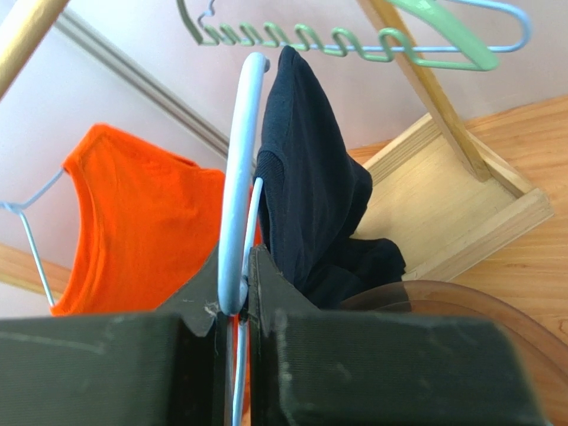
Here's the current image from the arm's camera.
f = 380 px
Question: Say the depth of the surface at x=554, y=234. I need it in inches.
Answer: 20.1 inches

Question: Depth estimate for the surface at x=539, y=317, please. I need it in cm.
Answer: 47.9 centimeters

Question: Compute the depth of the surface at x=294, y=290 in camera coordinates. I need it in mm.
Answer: 97 millimeters

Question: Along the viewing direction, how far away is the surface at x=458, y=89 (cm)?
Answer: 61.7 centimeters

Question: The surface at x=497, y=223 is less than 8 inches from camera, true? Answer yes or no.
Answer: No

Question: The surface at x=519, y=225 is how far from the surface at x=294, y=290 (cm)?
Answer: 51.0 centimeters

